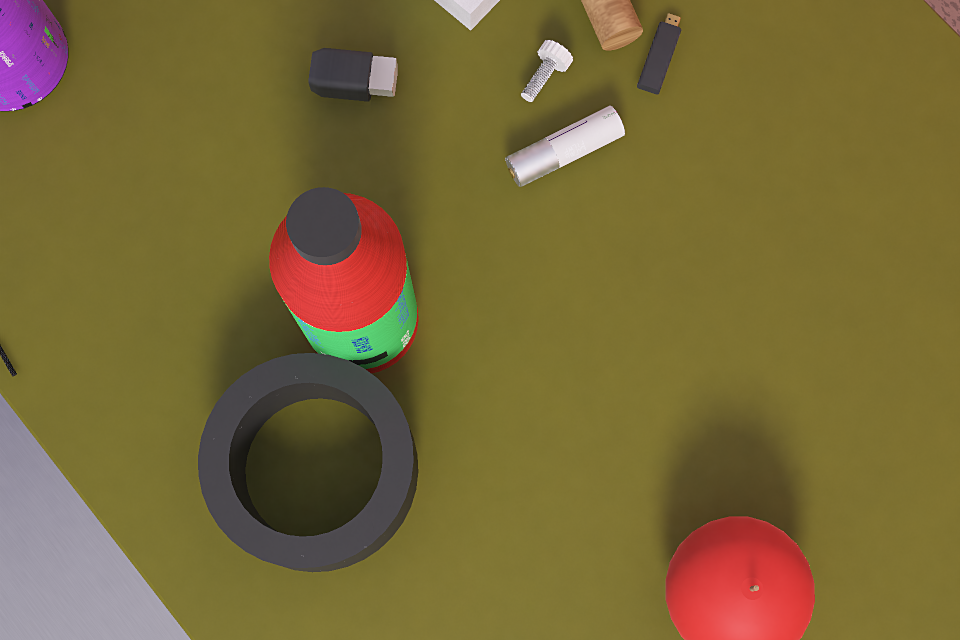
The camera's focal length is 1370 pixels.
Of the battery located at [565, 146] and the bottle located at [345, 278], nearest the camera position is the bottle.
The actual distance between the bolt located at [550, 62] and the bottle located at [345, 278] is close to 9 in.
In this image, the depth of the bolt located at [550, 62] is roughly 30 in.
Relative to the camera, the spot at pixel [410, 256] sits at a depth of 29 in.
A string stretched from the spot at pixel [410, 256] to the plug located at [660, 55] would measure 7 in.
From where the picture was taken, the spot at pixel [603, 145] is about 30 in away.
